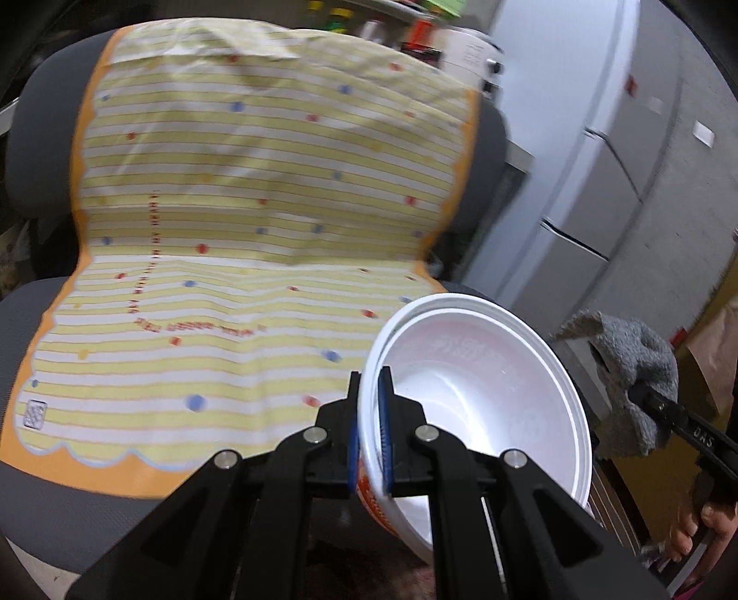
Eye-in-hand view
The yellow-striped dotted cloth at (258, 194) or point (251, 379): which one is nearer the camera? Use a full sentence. Between the yellow-striped dotted cloth at (258, 194) and point (251, 379), the one closer to the camera is point (251, 379).
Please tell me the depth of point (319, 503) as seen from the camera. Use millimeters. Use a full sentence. From where the picture was taken, point (319, 503) is about 163 mm away.
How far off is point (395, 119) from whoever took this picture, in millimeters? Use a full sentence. In camera coordinates, point (395, 119) has a depth of 328 mm.
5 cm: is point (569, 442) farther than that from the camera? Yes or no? yes
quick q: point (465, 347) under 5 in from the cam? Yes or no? no
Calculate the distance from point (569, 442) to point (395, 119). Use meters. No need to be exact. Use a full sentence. A string stretched from point (569, 442) to point (395, 119) would measure 0.41 m.
